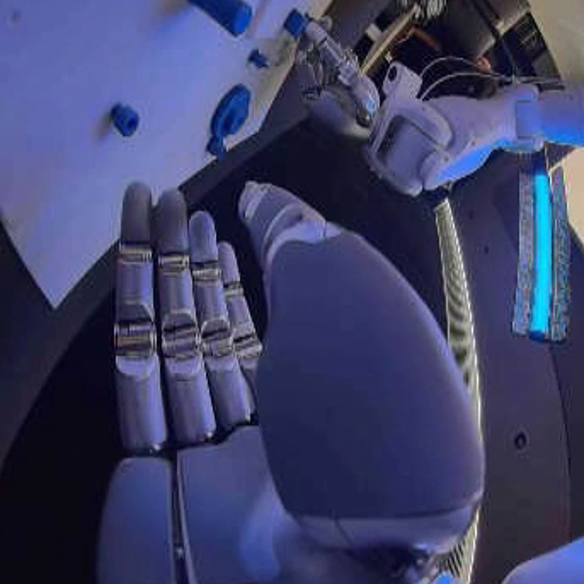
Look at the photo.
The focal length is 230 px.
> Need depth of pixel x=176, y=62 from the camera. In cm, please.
11.6 cm.
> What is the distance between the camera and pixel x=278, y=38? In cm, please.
20.3 cm.
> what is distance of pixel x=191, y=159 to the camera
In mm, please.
250 mm.
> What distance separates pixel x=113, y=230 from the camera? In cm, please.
18.8 cm.
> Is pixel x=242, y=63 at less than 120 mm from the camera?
No.
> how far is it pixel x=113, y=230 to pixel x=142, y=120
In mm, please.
105 mm.
